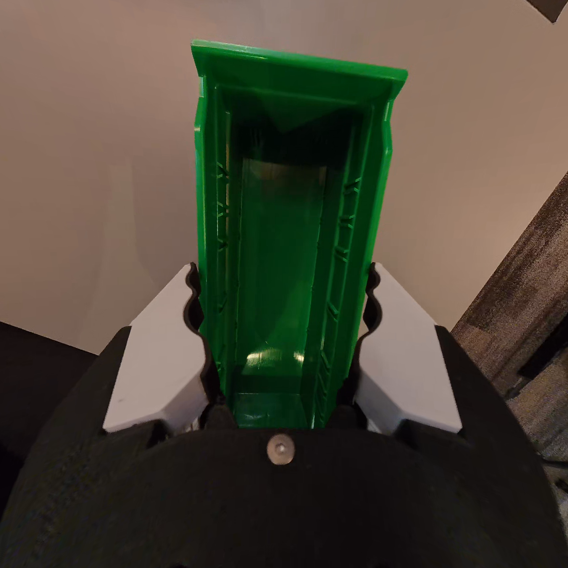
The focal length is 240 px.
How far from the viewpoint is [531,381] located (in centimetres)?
123.2

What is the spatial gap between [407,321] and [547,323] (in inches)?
63.05

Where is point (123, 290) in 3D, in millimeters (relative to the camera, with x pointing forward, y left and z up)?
(299, 202, -8)

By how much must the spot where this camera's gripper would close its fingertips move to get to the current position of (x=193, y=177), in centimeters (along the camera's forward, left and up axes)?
(11.6, 10.2, 10.5)

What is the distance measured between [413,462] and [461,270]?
1.127 ft

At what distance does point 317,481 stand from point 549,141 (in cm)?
43.1

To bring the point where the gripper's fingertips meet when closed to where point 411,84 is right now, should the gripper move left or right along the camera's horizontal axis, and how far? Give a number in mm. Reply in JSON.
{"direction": "right", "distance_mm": 135}

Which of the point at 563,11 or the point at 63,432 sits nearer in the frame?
the point at 63,432

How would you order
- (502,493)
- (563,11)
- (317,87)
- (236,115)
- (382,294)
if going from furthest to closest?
1. (563,11)
2. (236,115)
3. (317,87)
4. (382,294)
5. (502,493)

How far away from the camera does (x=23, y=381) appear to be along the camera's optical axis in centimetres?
33.2

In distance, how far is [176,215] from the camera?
279mm

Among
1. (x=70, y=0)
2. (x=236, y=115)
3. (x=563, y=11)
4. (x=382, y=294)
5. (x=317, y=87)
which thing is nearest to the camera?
(x=382, y=294)

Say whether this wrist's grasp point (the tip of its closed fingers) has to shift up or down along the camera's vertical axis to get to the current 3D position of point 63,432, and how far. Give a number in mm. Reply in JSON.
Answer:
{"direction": "down", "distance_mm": 49}

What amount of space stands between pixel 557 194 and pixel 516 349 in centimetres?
71.2

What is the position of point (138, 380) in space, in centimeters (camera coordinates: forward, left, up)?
(6.7, 4.1, -2.7)

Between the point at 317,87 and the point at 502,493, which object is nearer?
the point at 502,493

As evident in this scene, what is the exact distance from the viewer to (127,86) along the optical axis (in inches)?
9.52

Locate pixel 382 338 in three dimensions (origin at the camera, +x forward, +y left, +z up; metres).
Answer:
(0.081, -0.033, -0.019)

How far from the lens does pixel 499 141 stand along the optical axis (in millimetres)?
274

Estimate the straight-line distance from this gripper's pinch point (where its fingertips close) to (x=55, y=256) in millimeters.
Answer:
302

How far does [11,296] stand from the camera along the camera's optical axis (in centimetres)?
29.4

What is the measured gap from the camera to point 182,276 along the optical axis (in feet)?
0.370

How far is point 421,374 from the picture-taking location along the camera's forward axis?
6.9 cm

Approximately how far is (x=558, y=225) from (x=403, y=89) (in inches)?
49.65

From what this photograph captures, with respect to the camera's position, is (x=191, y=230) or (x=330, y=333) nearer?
(x=330, y=333)

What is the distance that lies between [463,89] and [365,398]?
1.153 ft

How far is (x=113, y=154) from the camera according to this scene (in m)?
0.258
